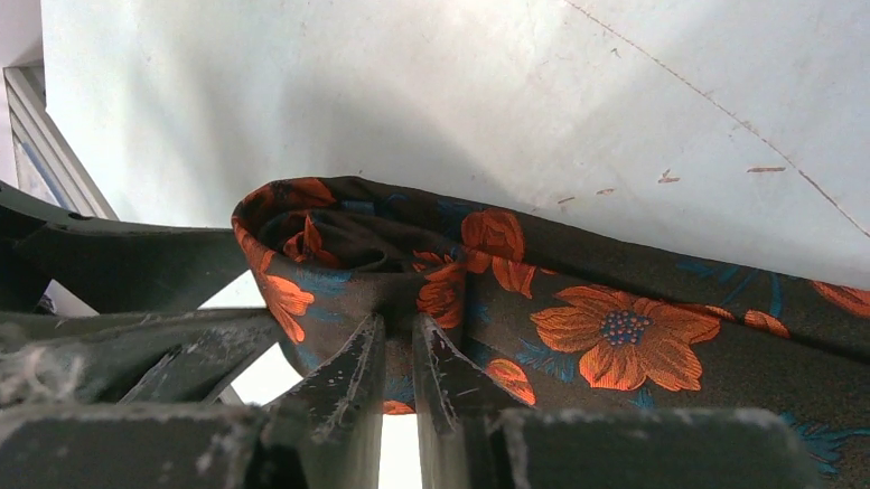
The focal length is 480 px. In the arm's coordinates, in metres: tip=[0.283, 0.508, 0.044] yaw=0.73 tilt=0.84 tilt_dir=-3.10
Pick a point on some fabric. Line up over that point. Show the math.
Fabric: pixel (607, 323)
Where the gripper would land: (396, 320)
Offset right in the picture: about 0.054 m
Offset up in the picture: about 0.008 m
Picture right, in the arm's axes = (cos(yaw), sin(yaw)) = (cos(0.73), sin(0.73)) = (0.745, 0.667)
Picture up, in the arm's axes = (-sin(yaw), cos(yaw)) = (-0.667, 0.745)
Move = offset right * picture right + offset up * picture up = 0.054 * (0.745, 0.667) + 0.008 * (-0.667, 0.745) = (0.035, 0.042) m
Goal = tip + move = (0.283, 0.508) + (0.035, 0.042) = (0.318, 0.550) m
Length of the move = sqrt(0.035^2 + 0.042^2) = 0.055 m
Lined up to begin with (within 0.02 m)? 0.055 >= 0.02, so no
